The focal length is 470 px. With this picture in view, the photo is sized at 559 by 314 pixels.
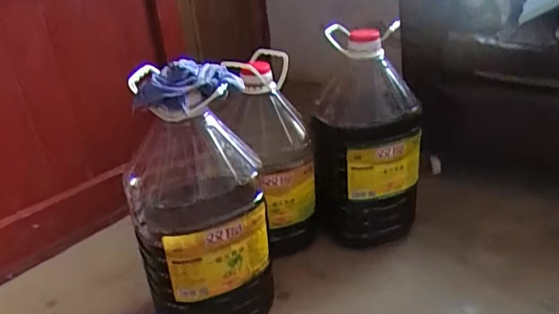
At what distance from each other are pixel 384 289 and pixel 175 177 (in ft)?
1.763

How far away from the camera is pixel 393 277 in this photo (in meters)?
1.106

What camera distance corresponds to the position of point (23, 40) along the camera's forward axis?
111.3cm

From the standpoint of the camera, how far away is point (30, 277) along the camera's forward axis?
3.760 feet

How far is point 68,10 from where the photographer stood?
1.069 meters

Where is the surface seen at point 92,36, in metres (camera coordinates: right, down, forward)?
(-0.430, -0.276, 1.086)

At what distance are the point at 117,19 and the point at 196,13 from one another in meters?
0.655

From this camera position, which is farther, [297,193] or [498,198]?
[498,198]

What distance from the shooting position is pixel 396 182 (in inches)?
43.91

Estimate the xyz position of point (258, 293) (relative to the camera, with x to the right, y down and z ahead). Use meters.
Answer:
(-0.041, 0.273, 0.948)

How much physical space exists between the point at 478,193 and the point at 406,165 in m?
0.547

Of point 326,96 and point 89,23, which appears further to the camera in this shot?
point 326,96

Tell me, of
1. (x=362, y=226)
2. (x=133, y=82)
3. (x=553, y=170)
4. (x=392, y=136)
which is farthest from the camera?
(x=553, y=170)

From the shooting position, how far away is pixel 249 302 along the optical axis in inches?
37.30

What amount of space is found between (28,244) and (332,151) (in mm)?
796

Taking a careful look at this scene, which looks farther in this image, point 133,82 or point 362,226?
point 362,226

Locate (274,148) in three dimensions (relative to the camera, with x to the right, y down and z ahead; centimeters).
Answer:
(-1.1, -2.2, 116.3)

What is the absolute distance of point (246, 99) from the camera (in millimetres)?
1070

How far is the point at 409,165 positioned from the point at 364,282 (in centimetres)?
28.8

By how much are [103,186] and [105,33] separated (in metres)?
0.463

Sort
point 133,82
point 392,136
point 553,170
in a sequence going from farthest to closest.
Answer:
point 553,170 → point 392,136 → point 133,82

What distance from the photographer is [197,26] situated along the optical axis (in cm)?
169.9

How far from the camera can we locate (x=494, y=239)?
1219mm
